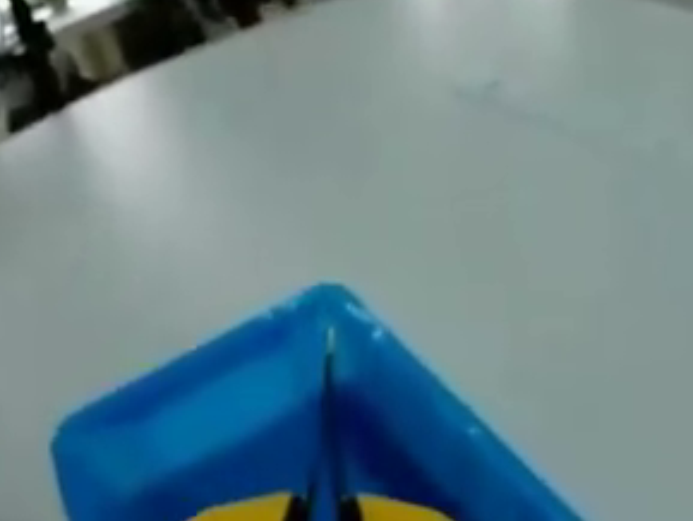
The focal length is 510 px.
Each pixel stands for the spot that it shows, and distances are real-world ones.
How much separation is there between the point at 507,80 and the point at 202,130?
11.63 inches

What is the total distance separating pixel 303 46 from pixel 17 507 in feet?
1.955

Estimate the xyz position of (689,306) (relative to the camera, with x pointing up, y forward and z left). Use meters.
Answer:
(-0.024, 0.219, -0.178)

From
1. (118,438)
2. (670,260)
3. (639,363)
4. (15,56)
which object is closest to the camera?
(118,438)

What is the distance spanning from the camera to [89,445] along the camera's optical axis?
0.507 ft

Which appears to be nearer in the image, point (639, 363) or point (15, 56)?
point (639, 363)

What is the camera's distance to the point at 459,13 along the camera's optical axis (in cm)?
65.6

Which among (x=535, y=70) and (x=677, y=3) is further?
(x=677, y=3)

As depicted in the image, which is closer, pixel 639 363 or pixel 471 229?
pixel 639 363

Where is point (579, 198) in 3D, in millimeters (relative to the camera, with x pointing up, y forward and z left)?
(39, 298, -148)

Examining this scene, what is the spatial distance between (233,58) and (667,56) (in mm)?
551

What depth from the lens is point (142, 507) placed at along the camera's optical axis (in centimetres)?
17.5

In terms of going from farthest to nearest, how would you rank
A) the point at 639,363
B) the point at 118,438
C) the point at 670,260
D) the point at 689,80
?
the point at 689,80 > the point at 670,260 > the point at 639,363 > the point at 118,438

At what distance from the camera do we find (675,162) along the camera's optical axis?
0.314 metres

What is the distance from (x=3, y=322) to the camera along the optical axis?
28.1 centimetres

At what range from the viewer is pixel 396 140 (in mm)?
382

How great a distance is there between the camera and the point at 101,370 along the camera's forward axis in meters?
0.242

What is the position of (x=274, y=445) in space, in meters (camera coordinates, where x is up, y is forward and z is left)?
(-0.076, 0.197, 0.029)

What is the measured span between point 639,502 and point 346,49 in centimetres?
56.4

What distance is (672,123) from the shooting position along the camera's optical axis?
14.05 inches

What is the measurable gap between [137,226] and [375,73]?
0.295 meters

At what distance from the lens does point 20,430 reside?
8.42 inches

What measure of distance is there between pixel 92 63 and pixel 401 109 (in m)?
2.658
